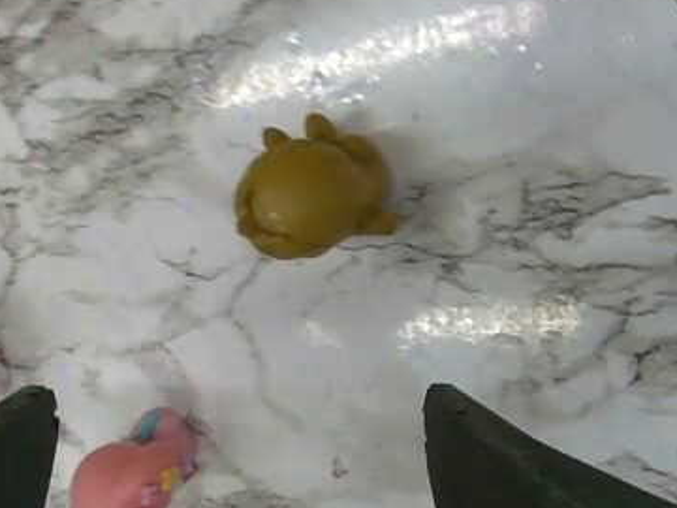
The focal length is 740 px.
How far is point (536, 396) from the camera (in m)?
0.239
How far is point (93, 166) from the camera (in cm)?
31.0
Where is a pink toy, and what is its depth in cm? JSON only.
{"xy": [125, 482], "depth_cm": 28.3}
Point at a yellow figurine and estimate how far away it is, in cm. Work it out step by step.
Pixel: (313, 190)
Edge pixels: (295, 138), (327, 248)
Size in the image = √((327 − 295)² + (248 − 138)²) = 115 px
Real size ≈ 3.3 cm
Distance = focal length × real size / size in the image = 740 × 3.3 / 115 = 21.2 cm
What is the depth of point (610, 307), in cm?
21.9
